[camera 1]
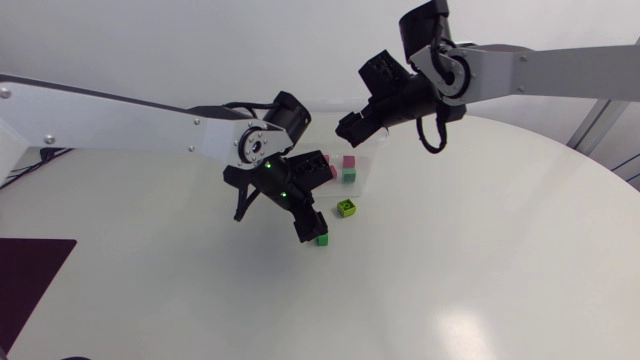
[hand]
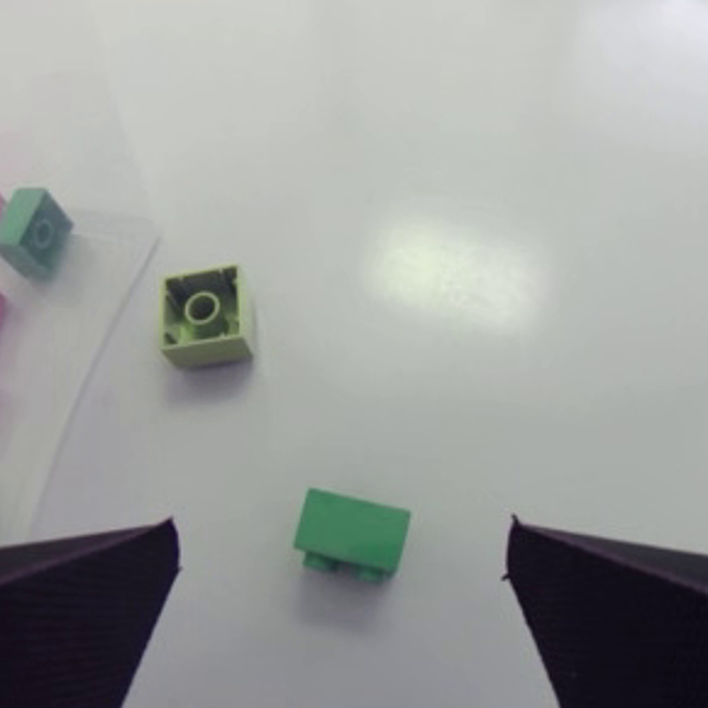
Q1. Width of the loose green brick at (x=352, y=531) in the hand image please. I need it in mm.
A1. approximately 22 mm

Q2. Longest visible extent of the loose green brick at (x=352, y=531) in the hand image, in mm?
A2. approximately 31 mm

